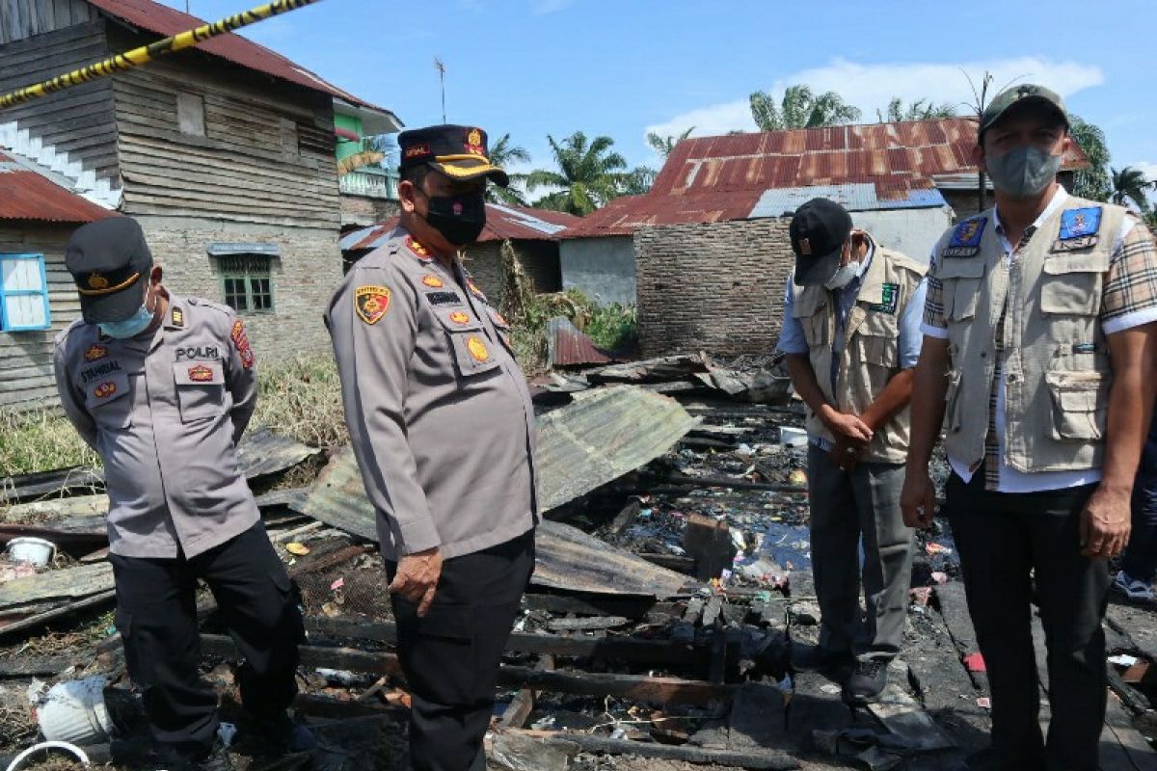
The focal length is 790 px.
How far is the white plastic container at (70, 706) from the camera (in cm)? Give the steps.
Opposite edges: (36, 717), (111, 717)
Real span ≈ 29.7 cm
Span in pixels = 111 - 36 = 75 px
Distance = focal length × real span / span in pixels = 790 × 29.7 / 75 = 312.8 cm
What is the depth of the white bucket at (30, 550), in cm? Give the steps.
Opposite edges: (6, 544), (53, 556)
Real span ≈ 32.5 cm
Span in pixels = √((53 - 6)² + (556 - 544)²) = 49 px
Distance = focal length × real span / span in pixels = 790 × 32.5 / 49 = 524.0 cm
